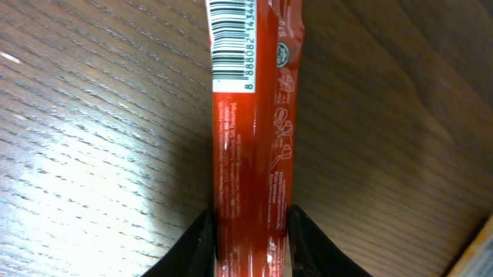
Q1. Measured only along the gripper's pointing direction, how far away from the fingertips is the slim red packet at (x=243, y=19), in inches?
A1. 0.2 inches.

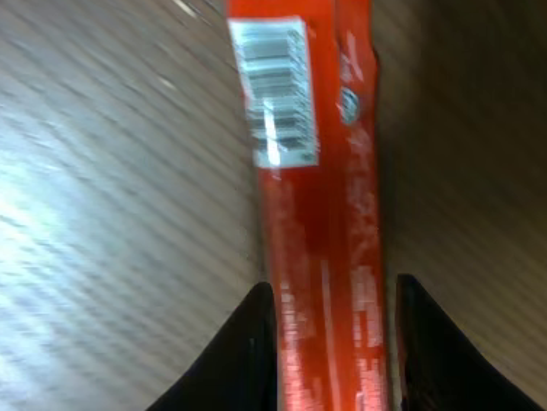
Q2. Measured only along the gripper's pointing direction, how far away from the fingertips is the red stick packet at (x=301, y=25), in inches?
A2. 1.1 inches.

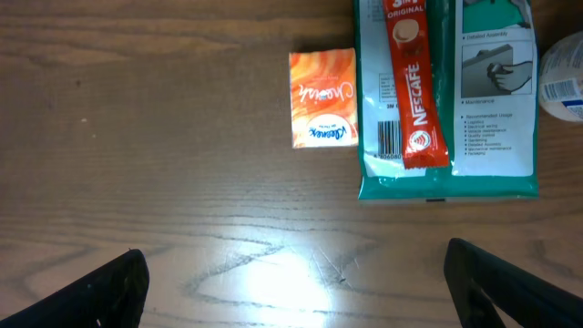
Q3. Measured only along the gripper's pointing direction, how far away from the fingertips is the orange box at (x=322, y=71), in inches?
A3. 6.3 inches.

